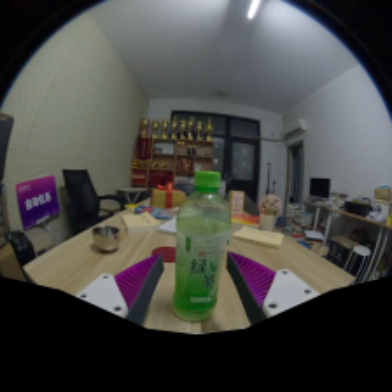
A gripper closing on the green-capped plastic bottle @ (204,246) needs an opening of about 44 millimeters.
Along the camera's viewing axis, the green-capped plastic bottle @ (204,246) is 130 millimeters out.
